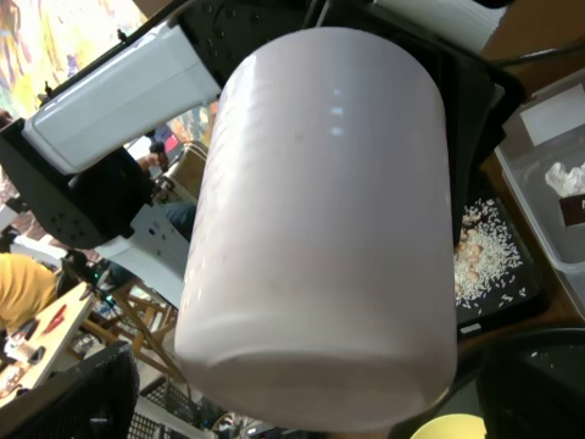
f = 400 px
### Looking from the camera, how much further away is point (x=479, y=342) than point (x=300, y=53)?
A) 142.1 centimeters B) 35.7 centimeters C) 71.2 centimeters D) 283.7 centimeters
B) 35.7 centimeters

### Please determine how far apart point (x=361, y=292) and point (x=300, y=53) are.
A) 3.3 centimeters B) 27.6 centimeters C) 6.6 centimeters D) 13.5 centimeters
C) 6.6 centimeters

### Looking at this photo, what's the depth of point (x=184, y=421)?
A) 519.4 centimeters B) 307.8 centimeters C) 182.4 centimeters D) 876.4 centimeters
C) 182.4 centimeters

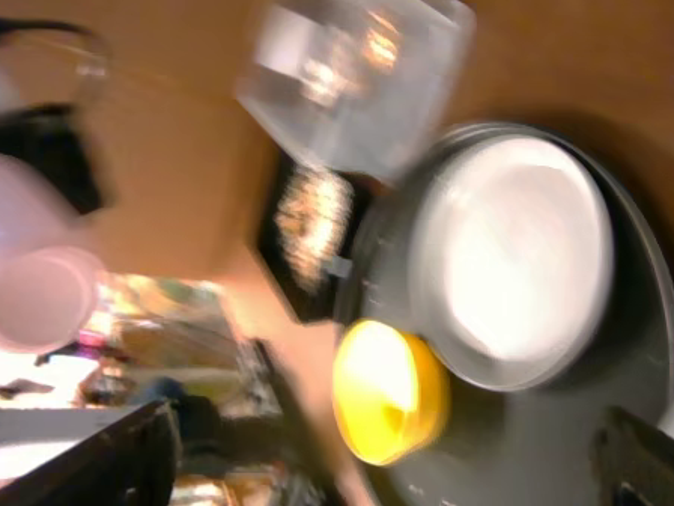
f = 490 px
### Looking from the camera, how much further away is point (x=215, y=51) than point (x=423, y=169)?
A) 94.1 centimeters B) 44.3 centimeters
B) 44.3 centimeters

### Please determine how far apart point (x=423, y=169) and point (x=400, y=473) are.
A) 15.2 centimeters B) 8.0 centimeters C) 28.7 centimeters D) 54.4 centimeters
C) 28.7 centimeters

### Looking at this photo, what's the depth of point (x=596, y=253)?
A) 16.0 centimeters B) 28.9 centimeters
B) 28.9 centimeters

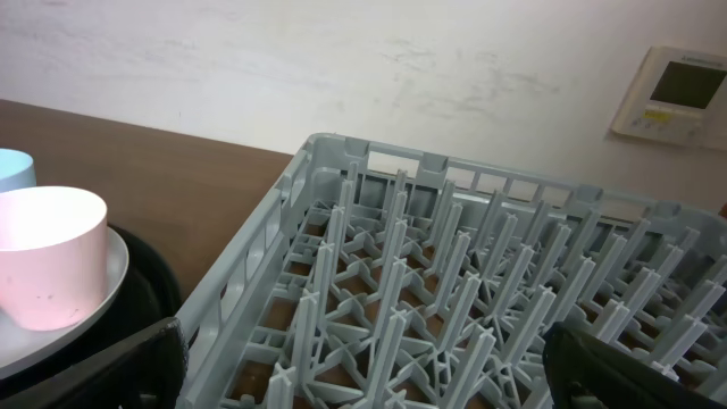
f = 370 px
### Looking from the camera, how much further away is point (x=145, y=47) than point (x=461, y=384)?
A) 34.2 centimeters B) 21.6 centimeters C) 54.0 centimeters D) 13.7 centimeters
A) 34.2 centimeters

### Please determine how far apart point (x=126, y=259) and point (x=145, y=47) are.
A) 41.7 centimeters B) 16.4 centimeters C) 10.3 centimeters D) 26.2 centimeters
A) 41.7 centimeters

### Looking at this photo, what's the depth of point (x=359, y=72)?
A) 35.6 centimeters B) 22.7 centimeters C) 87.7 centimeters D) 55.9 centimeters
D) 55.9 centimeters

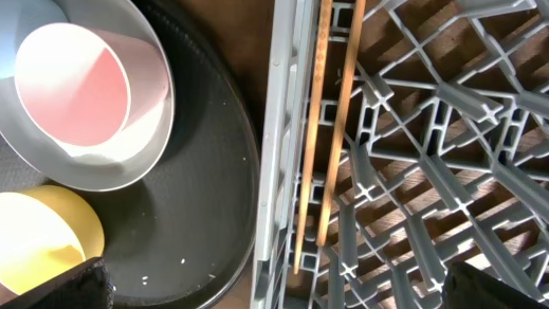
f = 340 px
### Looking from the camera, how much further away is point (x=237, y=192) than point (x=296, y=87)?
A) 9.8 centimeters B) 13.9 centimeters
A) 9.8 centimeters

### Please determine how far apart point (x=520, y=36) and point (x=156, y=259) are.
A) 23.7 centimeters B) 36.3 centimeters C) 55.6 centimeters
B) 36.3 centimeters

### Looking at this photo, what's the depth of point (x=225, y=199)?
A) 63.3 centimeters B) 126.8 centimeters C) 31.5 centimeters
C) 31.5 centimeters

